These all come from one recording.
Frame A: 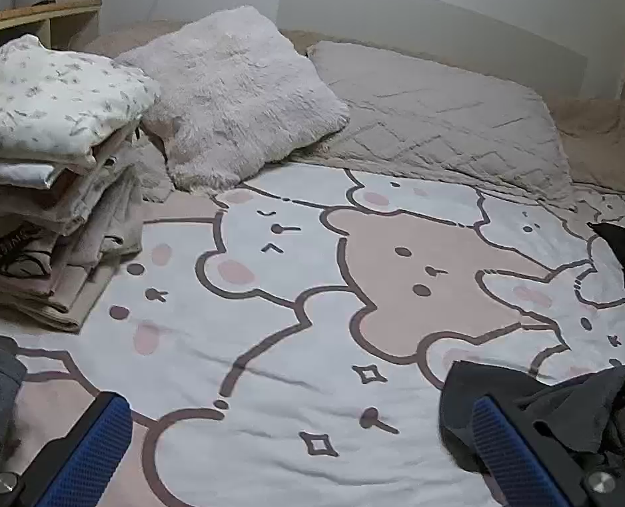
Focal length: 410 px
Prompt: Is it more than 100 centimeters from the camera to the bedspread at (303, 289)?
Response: no

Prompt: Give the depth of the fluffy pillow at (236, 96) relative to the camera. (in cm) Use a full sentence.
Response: The fluffy pillow at (236, 96) is at a depth of 67.0 centimeters.

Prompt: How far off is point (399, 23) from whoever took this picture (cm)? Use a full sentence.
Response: As far as I can tell, point (399, 23) is 111.5 centimeters from the camera.

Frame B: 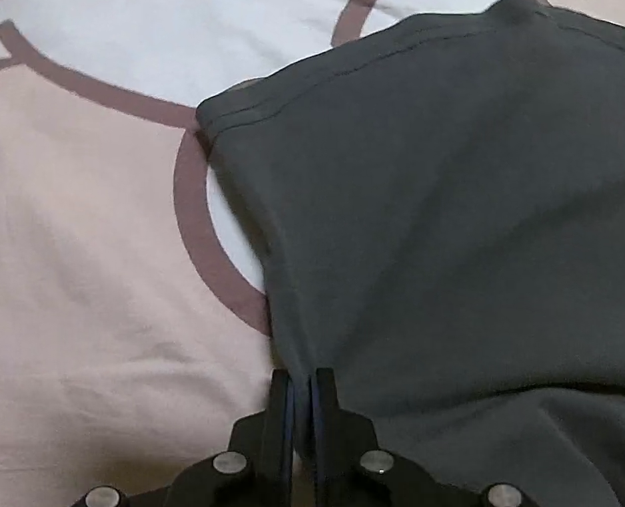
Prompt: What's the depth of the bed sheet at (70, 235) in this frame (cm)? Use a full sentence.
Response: Along the camera's viewing axis, the bed sheet at (70, 235) is 12.1 centimeters out.

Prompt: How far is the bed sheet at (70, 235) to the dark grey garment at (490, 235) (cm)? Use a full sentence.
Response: The actual distance between the bed sheet at (70, 235) and the dark grey garment at (490, 235) is close to 14.8 centimeters.

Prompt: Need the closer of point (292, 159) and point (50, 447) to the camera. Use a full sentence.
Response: Comparing how far point (292, 159) and point (50, 447) are from the camera, the nearer is point (50, 447).

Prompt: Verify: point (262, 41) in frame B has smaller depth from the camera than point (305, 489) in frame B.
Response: no

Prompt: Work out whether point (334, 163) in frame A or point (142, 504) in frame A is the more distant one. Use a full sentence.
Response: Given point (334, 163) in frame A and point (142, 504) in frame A, the farther one from the lens is point (334, 163) in frame A.

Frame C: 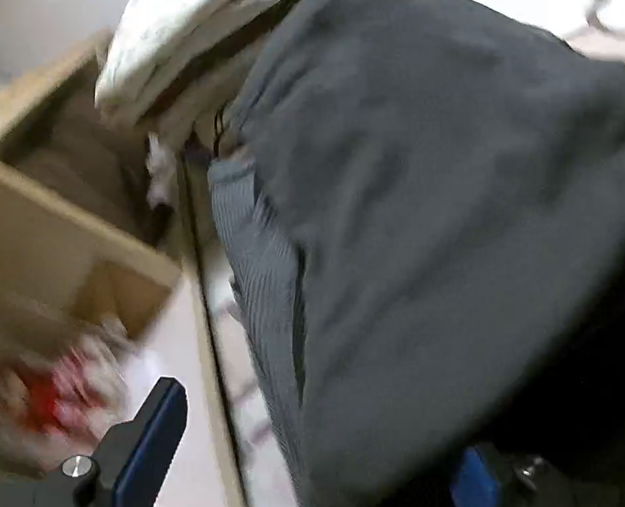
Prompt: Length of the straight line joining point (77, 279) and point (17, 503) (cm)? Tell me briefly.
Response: The 3D distance between point (77, 279) and point (17, 503) comes to 34.9 centimeters.

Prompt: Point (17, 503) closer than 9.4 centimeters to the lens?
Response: yes

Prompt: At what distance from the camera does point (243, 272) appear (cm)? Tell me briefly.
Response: The depth of point (243, 272) is 19.9 centimeters.

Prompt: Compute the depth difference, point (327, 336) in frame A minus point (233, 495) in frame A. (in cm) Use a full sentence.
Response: With point (233, 495) in frame A set to zero depth, point (327, 336) in frame A sits at 16.4 centimeters.

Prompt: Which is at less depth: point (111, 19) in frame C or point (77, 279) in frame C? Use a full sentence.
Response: The nearer to the camera, of point (111, 19) in frame C and point (77, 279) in frame C, is point (77, 279) in frame C.

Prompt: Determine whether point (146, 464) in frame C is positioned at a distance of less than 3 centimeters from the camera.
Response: no

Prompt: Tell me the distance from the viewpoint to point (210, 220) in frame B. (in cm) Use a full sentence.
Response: Along the camera's viewing axis, point (210, 220) in frame B is 13.4 centimeters out.

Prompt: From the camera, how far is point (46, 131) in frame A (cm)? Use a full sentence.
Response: Relative to the camera, point (46, 131) in frame A sits at a depth of 30.8 centimeters.

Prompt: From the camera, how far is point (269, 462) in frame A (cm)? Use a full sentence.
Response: Looking through the camera, point (269, 462) in frame A is about 29.6 centimeters away.

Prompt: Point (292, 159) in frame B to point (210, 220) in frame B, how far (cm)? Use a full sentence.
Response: Taking depth into account, point (292, 159) in frame B and point (210, 220) in frame B are 3.6 centimeters apart.

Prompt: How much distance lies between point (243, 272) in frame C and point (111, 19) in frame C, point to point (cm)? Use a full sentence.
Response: A straight line from point (243, 272) in frame C to point (111, 19) in frame C would be 123.8 centimeters long.

